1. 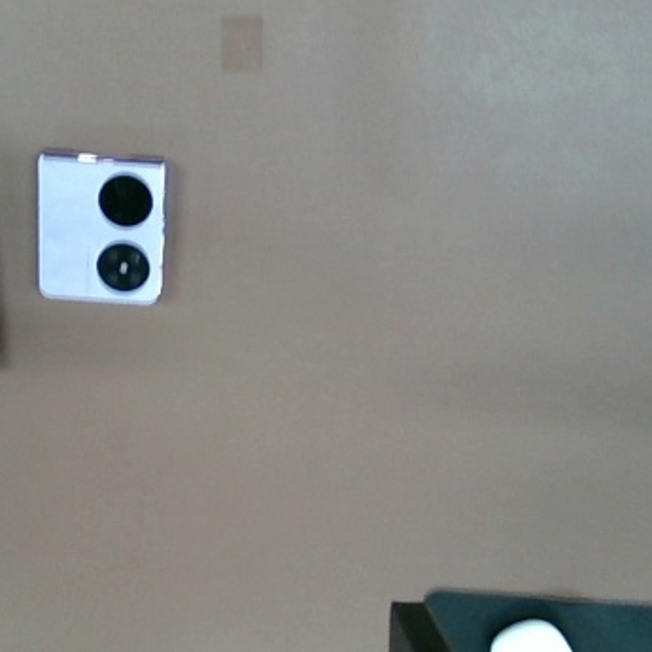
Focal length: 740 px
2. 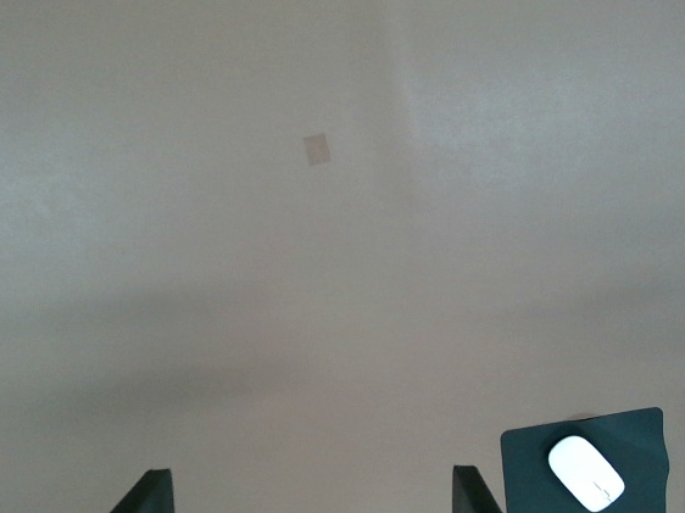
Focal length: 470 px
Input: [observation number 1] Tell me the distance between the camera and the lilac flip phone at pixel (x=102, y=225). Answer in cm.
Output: 43.6 cm
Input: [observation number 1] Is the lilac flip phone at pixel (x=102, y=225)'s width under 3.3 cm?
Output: No
